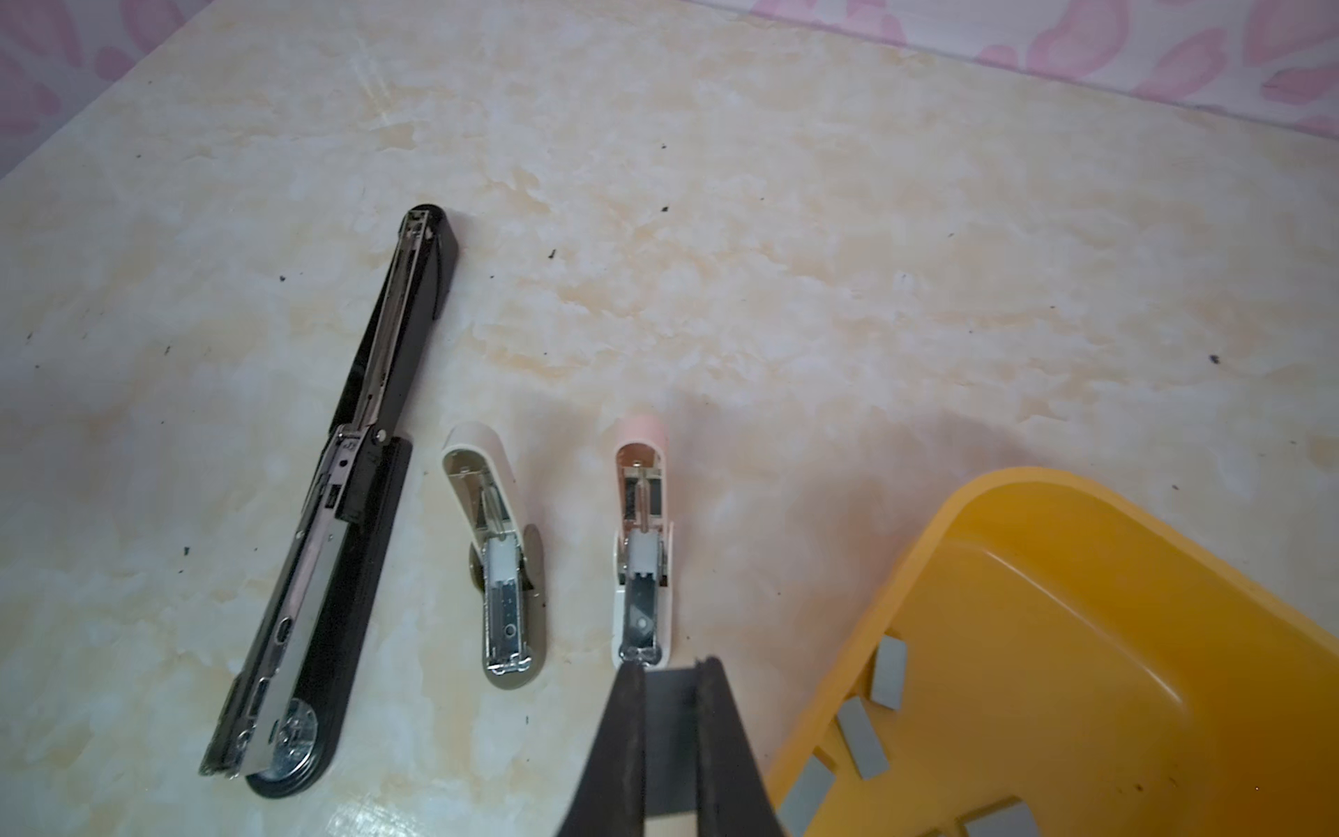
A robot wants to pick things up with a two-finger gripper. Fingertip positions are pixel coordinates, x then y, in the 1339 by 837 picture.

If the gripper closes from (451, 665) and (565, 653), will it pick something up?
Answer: No

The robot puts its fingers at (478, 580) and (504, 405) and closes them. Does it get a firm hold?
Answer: Yes

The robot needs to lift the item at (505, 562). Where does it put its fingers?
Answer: [[445, 514], [533, 498]]

